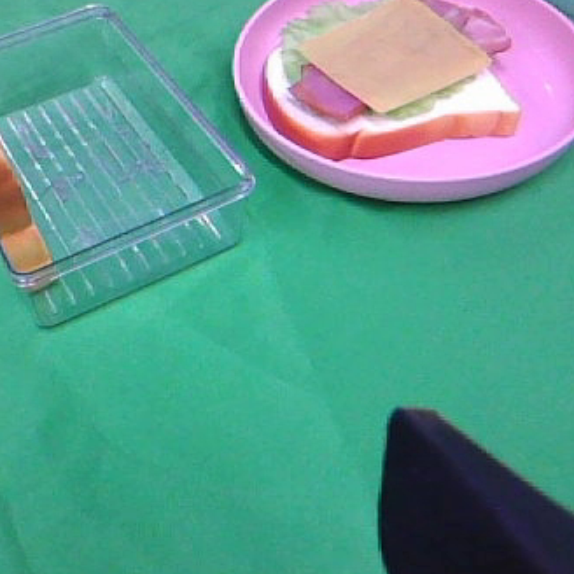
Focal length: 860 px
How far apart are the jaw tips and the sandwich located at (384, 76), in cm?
The sandwich located at (384, 76) is 42 centimeters away.
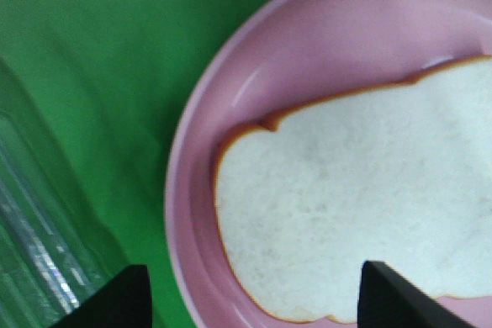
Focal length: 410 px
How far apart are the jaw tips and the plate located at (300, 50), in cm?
The plate located at (300, 50) is 11 centimeters away.
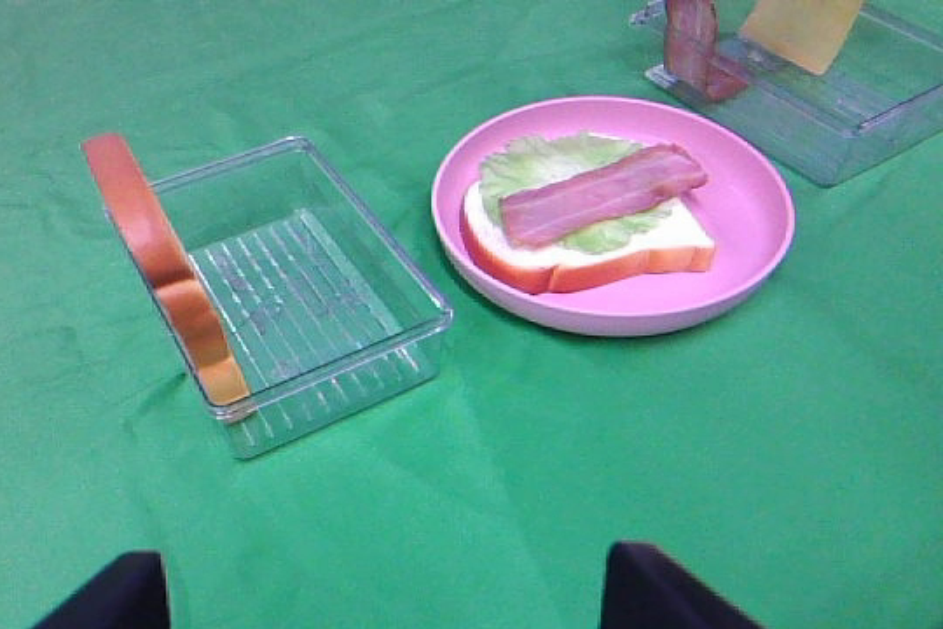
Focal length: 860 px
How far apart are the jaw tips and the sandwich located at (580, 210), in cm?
The sandwich located at (580, 210) is 42 centimeters away.
